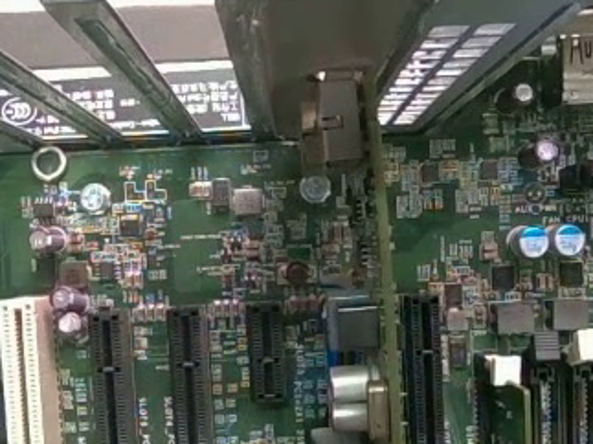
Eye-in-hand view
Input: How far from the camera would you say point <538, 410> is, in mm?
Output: 189
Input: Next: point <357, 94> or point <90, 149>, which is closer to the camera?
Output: point <357, 94>
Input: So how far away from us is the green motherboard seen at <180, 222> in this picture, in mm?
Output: 193
